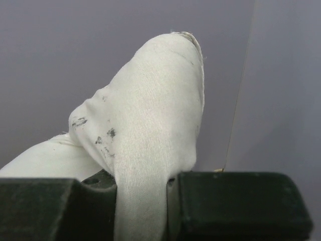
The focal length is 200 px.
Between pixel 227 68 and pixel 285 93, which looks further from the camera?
pixel 227 68

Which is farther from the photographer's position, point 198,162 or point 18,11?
point 198,162

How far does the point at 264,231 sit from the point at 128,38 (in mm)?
477

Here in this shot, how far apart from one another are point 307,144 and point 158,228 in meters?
0.417

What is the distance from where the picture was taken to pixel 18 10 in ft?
1.258

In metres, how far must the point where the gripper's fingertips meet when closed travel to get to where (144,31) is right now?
0.374

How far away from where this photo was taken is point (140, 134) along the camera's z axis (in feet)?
0.263

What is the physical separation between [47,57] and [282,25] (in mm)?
508

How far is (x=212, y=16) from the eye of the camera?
0.456 meters

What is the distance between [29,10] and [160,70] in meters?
0.430

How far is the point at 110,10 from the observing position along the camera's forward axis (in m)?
0.414

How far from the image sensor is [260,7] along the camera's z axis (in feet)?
1.506

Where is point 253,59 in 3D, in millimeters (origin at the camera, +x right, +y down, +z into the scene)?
(238, -162, 505)

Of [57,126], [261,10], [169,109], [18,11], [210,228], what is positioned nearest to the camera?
[210,228]

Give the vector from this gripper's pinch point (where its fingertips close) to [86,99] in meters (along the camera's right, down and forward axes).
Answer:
(-0.184, -0.076, 0.357)

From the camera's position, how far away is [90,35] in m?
0.430

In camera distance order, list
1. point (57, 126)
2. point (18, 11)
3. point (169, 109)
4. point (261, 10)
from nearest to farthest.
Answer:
point (169, 109)
point (18, 11)
point (261, 10)
point (57, 126)

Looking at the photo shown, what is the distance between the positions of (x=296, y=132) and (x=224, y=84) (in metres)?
0.236

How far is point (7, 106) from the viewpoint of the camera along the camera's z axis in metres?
0.474

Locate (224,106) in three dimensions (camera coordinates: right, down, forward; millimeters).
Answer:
(198, -49, 613)

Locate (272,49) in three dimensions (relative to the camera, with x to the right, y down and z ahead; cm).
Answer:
(24.9, -16.2, 43.3)

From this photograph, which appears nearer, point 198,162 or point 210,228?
point 210,228

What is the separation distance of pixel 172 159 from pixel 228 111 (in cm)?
58.9

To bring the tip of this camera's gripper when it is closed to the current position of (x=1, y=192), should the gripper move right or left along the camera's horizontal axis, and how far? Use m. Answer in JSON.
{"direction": "left", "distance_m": 0.017}

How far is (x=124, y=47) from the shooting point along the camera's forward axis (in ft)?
1.503

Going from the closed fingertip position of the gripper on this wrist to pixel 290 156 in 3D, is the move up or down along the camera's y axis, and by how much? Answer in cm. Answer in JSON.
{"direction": "down", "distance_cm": 5.7}

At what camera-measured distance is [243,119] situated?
1.913ft
